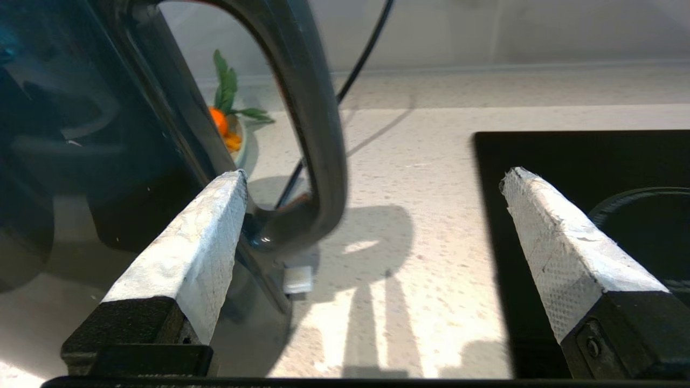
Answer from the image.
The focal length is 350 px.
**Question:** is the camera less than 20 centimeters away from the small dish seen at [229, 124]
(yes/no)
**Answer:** No.

